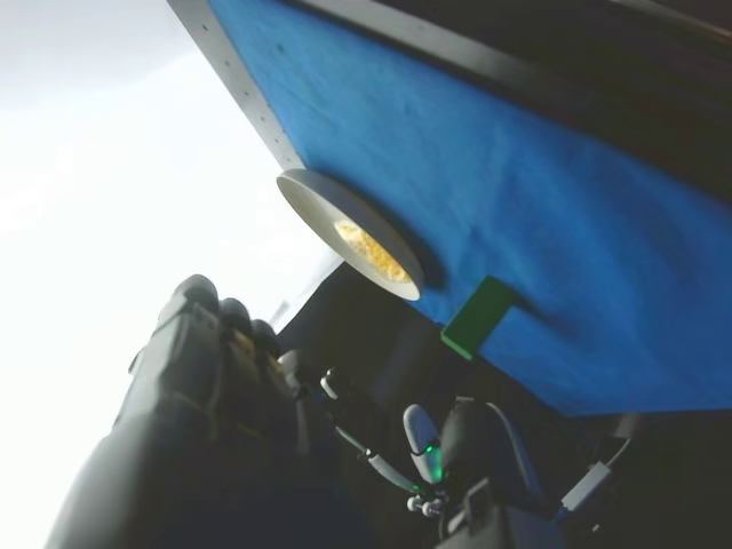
distance the spot at pixel <376, 150> and the spot at pixel <150, 64>
(Unit: centimetres) Answer in a sentence. The spot at pixel <150, 64> lies at a distance from the spot at pixel <376, 150> of about 17.9 cm.
Let me check the distance from the spot at pixel <100, 177> to the spot at pixel <389, 142>. (Unit: centimetres) Answer in a sentence. The segment joining the spot at pixel <100, 177> and the spot at pixel <389, 142> has a length of 24.3 cm.
Any idea how far the spot at pixel <572, 170> is from the spot at pixel <334, 111>? (Unit: centimetres) Answer in a sentence. The spot at pixel <572, 170> and the spot at pixel <334, 111> sit about 13.9 cm from each other.
What's the camera depth reading for the spot at pixel <334, 111>? (Unit: centimetres) Answer in a sentence. From where the picture was taken, the spot at pixel <334, 111> is about 22.3 cm away.
What's the distance from my viewpoint to the spot at pixel <389, 142>? (Unit: centimetres) Tell me briefly. The spot at pixel <389, 142> sits 21.4 cm from the camera.
